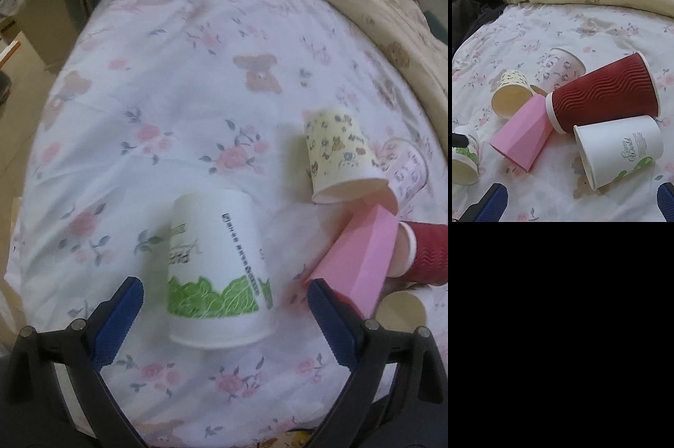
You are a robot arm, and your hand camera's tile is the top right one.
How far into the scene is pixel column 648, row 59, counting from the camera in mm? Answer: 279 mm
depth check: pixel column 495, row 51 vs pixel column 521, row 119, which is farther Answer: pixel column 495, row 51
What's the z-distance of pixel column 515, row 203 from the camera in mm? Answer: 221 mm
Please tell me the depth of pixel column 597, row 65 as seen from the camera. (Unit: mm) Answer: 323 mm
